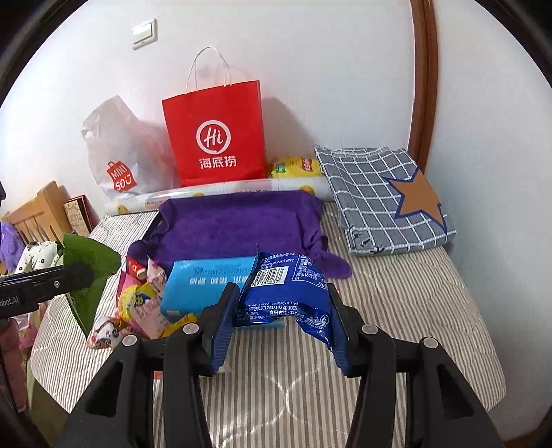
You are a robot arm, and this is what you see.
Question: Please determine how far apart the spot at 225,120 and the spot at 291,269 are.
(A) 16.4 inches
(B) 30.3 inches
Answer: (A) 16.4 inches

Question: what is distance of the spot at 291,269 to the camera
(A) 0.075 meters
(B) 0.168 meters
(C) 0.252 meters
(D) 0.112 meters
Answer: (D) 0.112 meters

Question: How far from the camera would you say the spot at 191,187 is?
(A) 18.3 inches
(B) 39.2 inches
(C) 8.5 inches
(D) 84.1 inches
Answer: (A) 18.3 inches

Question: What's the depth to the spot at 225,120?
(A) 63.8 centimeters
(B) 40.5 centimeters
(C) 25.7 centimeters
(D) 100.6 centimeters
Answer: (B) 40.5 centimeters

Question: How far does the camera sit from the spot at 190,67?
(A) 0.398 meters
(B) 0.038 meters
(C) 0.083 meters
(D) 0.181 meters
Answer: (A) 0.398 meters

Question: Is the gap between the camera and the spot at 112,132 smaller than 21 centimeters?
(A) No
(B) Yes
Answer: (A) No

